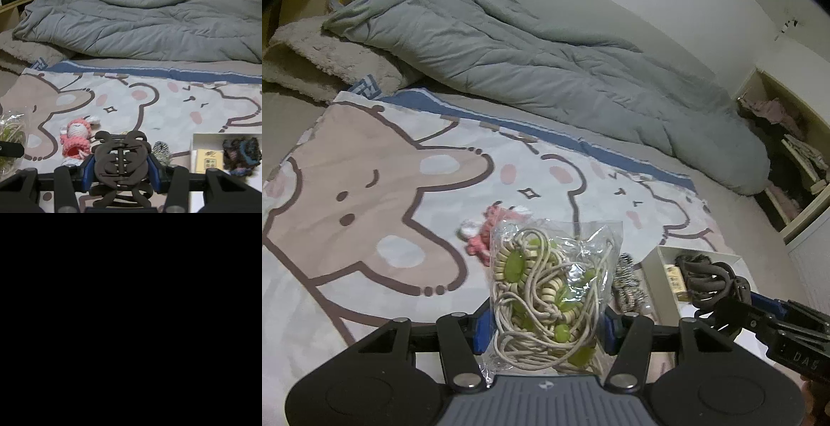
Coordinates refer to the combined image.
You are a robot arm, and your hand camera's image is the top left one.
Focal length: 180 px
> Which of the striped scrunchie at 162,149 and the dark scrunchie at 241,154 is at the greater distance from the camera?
the striped scrunchie
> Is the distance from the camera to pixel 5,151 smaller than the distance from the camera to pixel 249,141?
yes
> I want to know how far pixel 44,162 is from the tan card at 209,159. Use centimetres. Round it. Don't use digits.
thirty-four centimetres
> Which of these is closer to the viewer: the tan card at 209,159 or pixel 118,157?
pixel 118,157
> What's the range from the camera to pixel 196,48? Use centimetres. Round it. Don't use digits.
sixty-seven centimetres
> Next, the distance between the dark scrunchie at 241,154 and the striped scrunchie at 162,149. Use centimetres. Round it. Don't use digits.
fifteen centimetres
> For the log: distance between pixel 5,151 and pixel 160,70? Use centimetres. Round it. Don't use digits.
fifty-five centimetres
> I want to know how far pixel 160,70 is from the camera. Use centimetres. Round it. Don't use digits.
sixty-two centimetres
